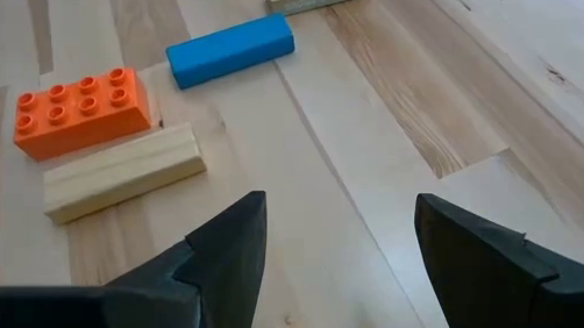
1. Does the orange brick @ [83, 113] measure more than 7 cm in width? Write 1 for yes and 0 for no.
0
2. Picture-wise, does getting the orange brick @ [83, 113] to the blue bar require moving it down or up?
Up.
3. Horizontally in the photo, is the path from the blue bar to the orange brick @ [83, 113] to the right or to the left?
Left.
